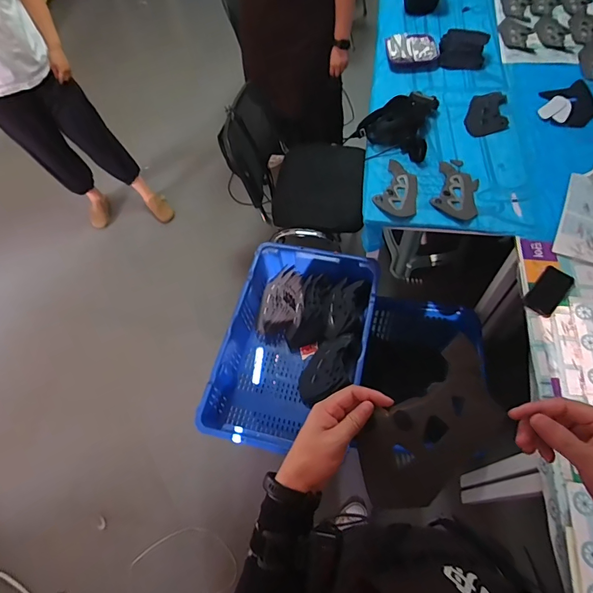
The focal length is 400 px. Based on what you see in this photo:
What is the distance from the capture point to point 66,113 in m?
1.812

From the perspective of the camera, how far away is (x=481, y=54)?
1.561m

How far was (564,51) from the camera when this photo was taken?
163.1cm

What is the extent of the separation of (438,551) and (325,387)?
742 millimetres

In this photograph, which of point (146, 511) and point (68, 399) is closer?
point (146, 511)

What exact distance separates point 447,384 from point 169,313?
6.173ft

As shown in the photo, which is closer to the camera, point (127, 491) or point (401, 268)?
point (127, 491)

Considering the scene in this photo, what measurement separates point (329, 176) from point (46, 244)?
1545mm

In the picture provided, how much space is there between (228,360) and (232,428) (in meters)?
0.247

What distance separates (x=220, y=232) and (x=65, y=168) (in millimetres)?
839

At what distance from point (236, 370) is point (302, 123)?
131.7 cm

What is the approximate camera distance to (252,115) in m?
2.043

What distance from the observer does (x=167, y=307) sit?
2.126 m

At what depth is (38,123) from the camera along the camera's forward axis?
5.900ft

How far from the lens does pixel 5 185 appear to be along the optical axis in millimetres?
2006

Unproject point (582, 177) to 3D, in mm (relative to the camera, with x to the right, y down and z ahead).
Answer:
(913, -380, 1267)

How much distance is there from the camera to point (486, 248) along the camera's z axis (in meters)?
1.788

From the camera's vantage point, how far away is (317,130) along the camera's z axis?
6.768 ft

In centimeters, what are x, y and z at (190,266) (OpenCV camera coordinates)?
(-58.3, -16.7, 218.6)

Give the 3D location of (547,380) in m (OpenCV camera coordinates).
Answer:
(0.586, 0.197, 0.926)

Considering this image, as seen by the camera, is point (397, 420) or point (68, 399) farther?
point (68, 399)

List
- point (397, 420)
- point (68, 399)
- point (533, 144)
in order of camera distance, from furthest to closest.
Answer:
1. point (68, 399)
2. point (533, 144)
3. point (397, 420)

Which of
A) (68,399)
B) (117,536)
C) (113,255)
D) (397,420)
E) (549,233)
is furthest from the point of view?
(113,255)
